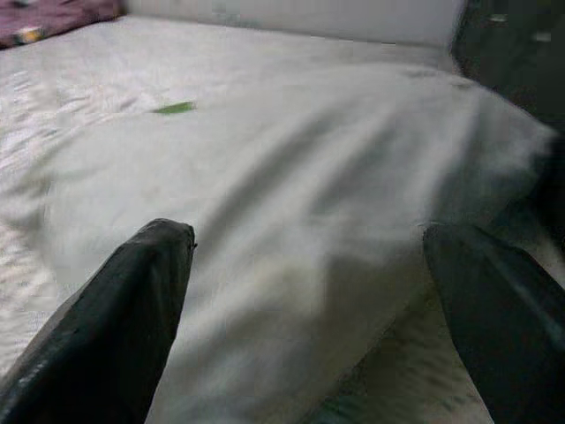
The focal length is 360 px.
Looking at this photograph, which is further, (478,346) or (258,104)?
(258,104)

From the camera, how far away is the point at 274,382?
165 millimetres

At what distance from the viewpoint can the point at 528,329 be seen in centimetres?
6.3

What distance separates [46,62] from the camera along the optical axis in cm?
90.5

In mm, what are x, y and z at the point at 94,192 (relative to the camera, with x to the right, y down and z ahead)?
(-139, -13, 268)

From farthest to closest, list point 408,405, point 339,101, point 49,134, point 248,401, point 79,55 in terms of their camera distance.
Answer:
point 79,55 → point 49,134 → point 339,101 → point 408,405 → point 248,401

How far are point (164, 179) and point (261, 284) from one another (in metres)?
0.114

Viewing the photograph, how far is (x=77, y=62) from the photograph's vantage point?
91.4cm

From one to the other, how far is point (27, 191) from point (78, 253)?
175 millimetres

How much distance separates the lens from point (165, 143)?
0.941 feet

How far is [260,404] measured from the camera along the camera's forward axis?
0.161 metres

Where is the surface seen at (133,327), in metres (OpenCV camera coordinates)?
(-0.027, 0.021, 0.065)

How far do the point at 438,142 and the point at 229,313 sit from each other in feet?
0.785

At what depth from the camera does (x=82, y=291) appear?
64 mm

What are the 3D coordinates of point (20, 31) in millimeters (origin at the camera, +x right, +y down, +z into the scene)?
(-752, -511, 1045)

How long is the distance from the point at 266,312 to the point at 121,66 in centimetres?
92.2

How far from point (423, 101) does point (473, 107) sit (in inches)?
2.56

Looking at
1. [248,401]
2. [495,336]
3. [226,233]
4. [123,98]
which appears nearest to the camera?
[495,336]

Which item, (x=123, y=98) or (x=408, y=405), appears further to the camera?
(x=123, y=98)

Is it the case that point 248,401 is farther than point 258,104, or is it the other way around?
point 258,104

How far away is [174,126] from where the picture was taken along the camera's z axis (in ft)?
1.011

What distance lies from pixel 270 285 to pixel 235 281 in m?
0.018

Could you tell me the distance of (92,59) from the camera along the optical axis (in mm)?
939
